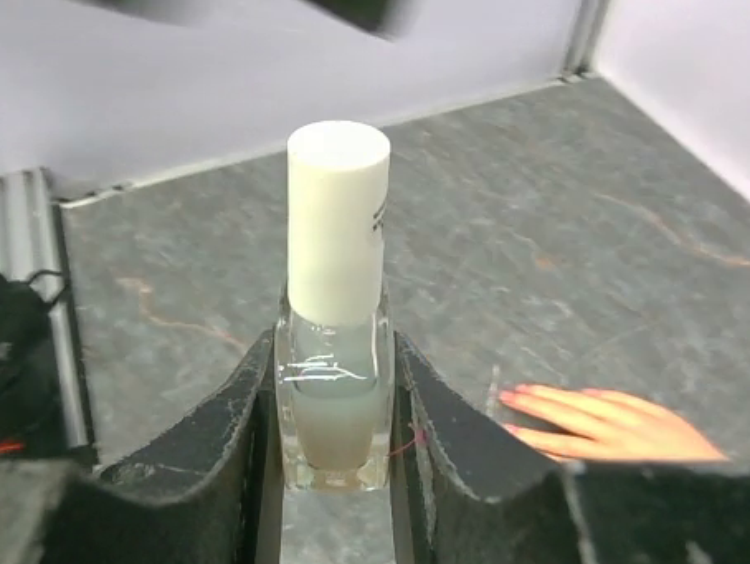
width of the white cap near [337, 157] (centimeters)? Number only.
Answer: 1.5
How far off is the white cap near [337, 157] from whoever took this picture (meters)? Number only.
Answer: 0.094
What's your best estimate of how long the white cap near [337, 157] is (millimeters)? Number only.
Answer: 33
